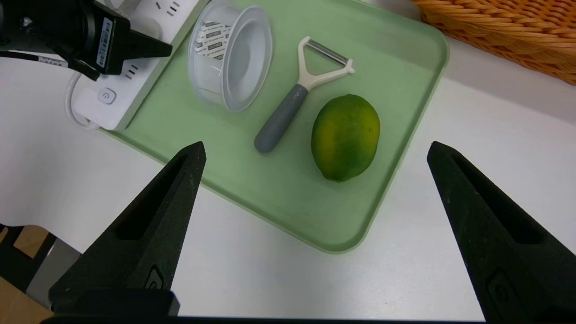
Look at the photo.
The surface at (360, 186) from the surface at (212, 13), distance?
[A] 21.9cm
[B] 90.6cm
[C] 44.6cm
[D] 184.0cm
[A]
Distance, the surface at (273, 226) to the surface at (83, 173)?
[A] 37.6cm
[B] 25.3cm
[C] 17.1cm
[B]
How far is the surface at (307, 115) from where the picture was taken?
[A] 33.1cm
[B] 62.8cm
[A]
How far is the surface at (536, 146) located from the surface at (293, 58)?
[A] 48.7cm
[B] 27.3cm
[B]
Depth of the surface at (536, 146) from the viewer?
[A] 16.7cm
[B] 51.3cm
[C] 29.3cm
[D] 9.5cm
[C]
